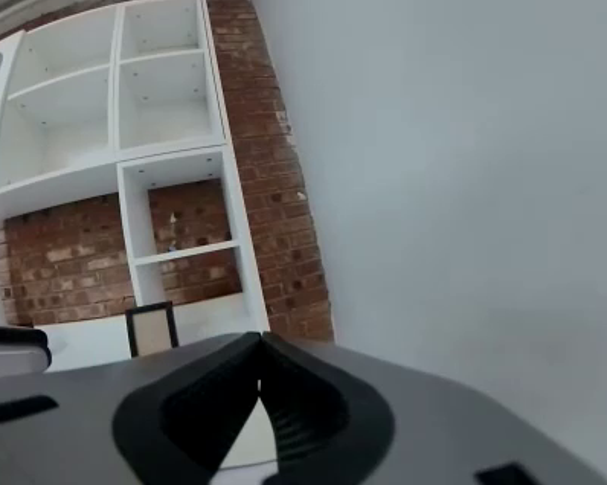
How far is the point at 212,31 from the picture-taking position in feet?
2.572

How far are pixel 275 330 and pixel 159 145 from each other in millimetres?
747

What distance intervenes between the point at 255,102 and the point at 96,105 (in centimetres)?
62.1

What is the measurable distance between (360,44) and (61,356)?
1296 mm

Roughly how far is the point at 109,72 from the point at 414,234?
3.020 ft

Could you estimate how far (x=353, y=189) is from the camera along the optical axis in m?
0.641

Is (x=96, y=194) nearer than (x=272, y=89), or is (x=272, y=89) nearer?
(x=96, y=194)

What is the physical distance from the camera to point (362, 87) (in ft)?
1.593

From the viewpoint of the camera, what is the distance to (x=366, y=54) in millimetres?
431

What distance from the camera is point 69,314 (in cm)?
57.8

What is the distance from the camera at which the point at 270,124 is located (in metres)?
0.871

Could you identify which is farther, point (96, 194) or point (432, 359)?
point (96, 194)

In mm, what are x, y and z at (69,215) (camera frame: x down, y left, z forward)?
(-81, 852, 581)

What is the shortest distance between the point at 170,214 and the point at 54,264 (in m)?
0.510

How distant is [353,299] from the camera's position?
76.4cm

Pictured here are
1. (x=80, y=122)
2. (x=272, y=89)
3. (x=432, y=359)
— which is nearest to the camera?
(x=432, y=359)

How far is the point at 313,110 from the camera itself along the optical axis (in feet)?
2.318

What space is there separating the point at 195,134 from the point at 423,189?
0.732 m

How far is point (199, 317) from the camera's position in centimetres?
69.4

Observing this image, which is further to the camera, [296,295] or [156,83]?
[296,295]

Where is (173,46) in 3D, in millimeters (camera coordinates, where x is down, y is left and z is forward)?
(-819, 512, 660)

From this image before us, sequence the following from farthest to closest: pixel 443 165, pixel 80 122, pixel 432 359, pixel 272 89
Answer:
pixel 272 89 > pixel 80 122 > pixel 432 359 > pixel 443 165

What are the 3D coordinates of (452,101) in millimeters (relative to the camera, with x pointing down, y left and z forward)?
(-221, -253, 317)
